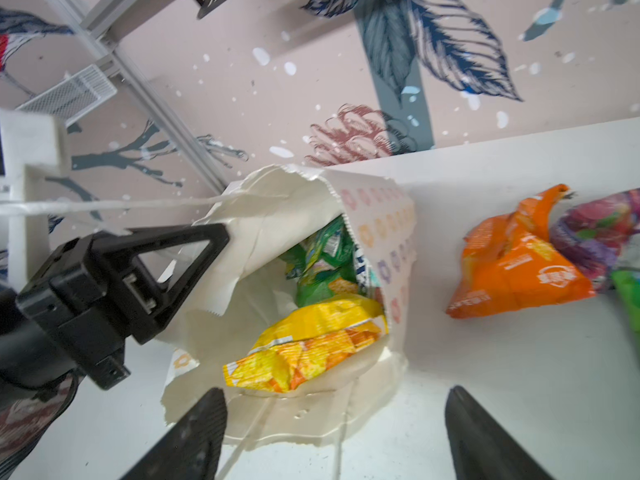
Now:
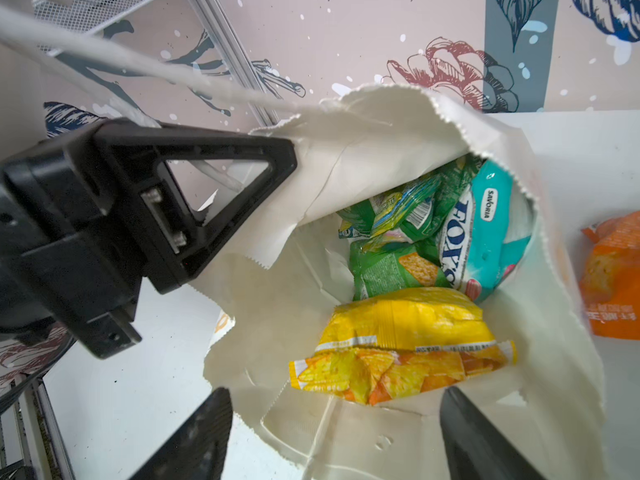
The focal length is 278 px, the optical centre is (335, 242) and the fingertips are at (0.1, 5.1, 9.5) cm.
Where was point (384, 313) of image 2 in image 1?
[296, 317]
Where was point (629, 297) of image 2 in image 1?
[481, 283]
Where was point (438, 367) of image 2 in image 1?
[334, 346]
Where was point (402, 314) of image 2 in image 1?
[308, 315]
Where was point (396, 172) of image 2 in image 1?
[308, 224]
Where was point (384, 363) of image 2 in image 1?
[296, 352]
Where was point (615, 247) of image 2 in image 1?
[473, 248]
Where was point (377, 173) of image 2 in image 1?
[294, 229]
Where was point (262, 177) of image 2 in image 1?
[205, 250]
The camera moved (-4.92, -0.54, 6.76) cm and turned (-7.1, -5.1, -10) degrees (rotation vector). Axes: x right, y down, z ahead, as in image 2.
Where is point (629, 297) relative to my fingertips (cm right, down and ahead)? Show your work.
Same point in image 1: (481, 283)
Lens distortion: small
Corrected for the turn = (481, 283) rotated by (7.1, 5.1, 10) degrees = (504, 277)
Parallax in x = 504 - 629 = -125 px
Pixels from centre = 504 - 335 = 169 px
Depth = (focal length * move right - pixels from centre * move ahead) / parallax = (278 * (-4.92) - 169 * 6.76) / (-125) = (-1367.76 - 1142.44) / (-125) = -2510.2 / (-125) = 20.1 cm
Right of the camera ~ 21.3 cm
Down from the camera ~ 3.8 cm
Offset = (right, down, depth) - fingertips = (21.3, 3.8, 20.1) - (0.1, 5.1, 9.5) = (21.2, -1.3, 10.6) cm
Between the fingers? no
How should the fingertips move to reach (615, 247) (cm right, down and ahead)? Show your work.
Same point in image 1: (473, 248)
Lens distortion: small
Corrected for the turn = (473, 248) rotated by (7.1, 5.1, 10) degrees = (505, 240)
Parallax in x = 505 - 615 = -110 px
Pixels from centre = 505 - 335 = 170 px
Depth = (focal length * move right - pixels from centre * move ahead) / parallax = (278 * (-4.92) - 170 * 6.76) / (-110) = (-1367.76 - 1149.2) / (-110) = -2516.96 / (-110) = 22.9 cm
Right of the camera = (x - centre x) * depth / focal length = (615 - 335) * 22.9 / 278 = 23.1 cm
Down from the camera = (y - centre y) * depth / focal length = (247 - 242) * 22.9 / 278 = 0.4 cm
Offset = (right, down, depth) - fingertips = (23.1, 0.4, 22.9) - (0.1, 5.1, 9.5) = (23.0, -4.7, 13.4) cm
Between the fingers? no
